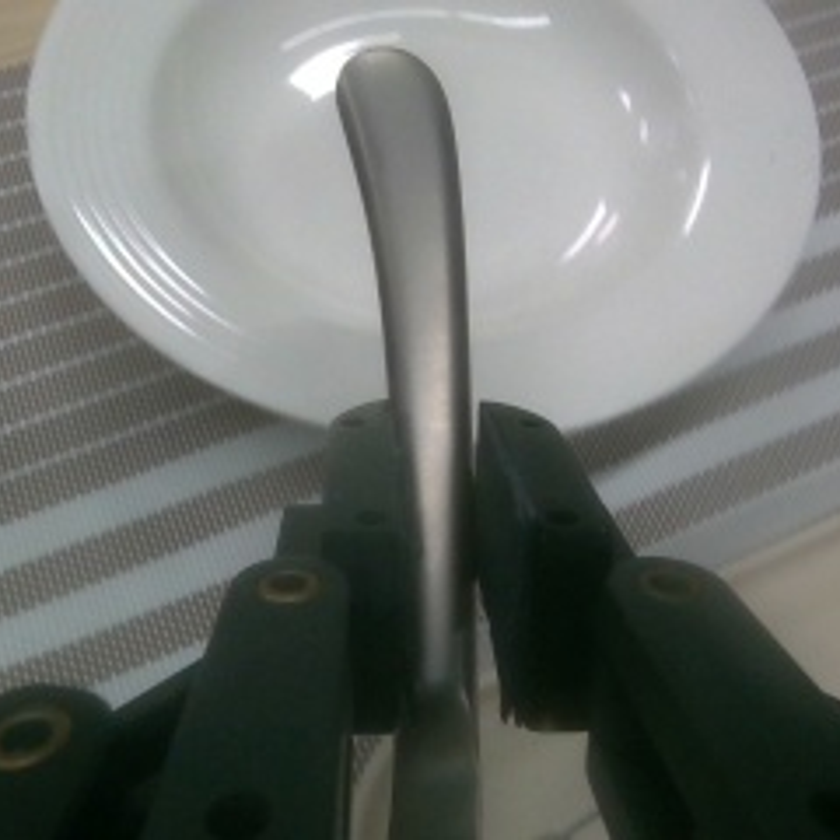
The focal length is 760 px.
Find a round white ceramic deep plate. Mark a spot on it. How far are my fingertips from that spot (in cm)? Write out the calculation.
Where the fingertips would meet: at (433, 463), depth ≈ 11.2 cm
Round white ceramic deep plate: at (635, 117), depth ≈ 22.4 cm
Forward = object depth - fingertip depth = 22.4 - 11.2 = 11.2 cm
Right of the fingertips ≈ 7.1 cm
Down from the fingertips ≈ -9.6 cm
Straight-line distance = √(forward² + right² + down²) = √(11.2² + 7.1² + (-9.6)²) = 16.4 cm
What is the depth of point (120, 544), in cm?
18.0
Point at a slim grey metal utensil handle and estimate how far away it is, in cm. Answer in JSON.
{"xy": [393, 99], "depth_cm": 11.2}
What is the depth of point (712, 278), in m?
0.185
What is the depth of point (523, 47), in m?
0.240
